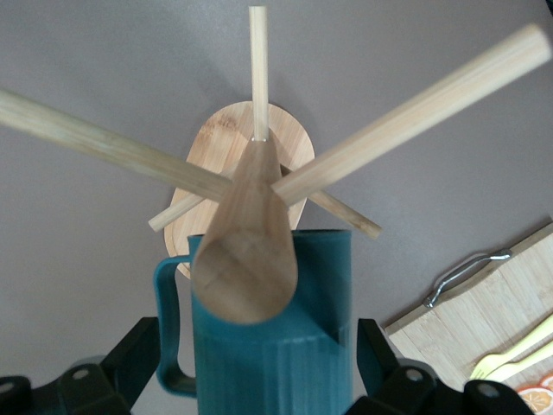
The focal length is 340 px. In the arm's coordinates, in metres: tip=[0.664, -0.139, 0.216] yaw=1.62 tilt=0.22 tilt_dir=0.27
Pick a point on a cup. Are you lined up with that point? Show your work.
Cup: pixel (285, 363)
Spot straight below the gripper: (259, 207)
Offset right in the image ~ 0.011 m
Offset up in the image ~ 0.021 m (measured parallel to the ground, though from here the point appears below the landing spot)
Image right, in the arm's axes = (cos(yaw), sin(yaw)) = (cos(1.62), sin(1.62)) = (-0.049, 0.999)
Image up, in the arm's axes = (-sin(yaw), cos(yaw)) = (-0.999, -0.049)
Move = offset right * image right + offset up * image up = 0.011 * (-0.049, 0.999) + 0.021 * (-0.999, -0.049) = (-0.022, 0.010) m
New position = tip + move = (0.664, -0.139) + (-0.022, 0.010) = (0.642, -0.129) m
Length of the move = sqrt((-0.022)**2 + 0.010**2) = 0.024 m
Lined up (within 0.02 m)? 0.024 >= 0.02, so no
